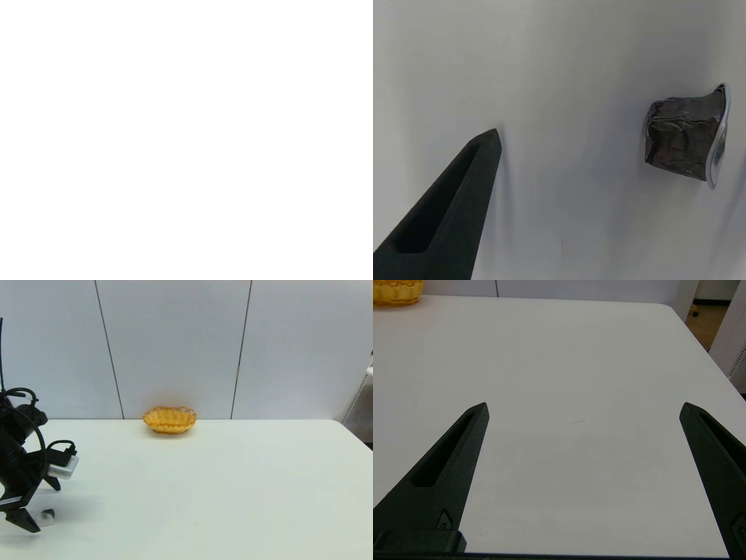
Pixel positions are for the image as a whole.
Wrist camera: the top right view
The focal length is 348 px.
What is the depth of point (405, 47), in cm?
11.3
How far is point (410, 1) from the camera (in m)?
0.11
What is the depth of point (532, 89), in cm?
12.3
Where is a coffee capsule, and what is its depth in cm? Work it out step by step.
Pixel: (686, 135)
Opposite edges: (645, 117), (725, 138)
Apparent size = √((725 - 645)² + (138 - 117)²) = 83 px
Real size ≈ 2.7 cm
Distance from the camera = focal length · real size / apparent size = 348 · 2.7 / 83 = 11.3 cm
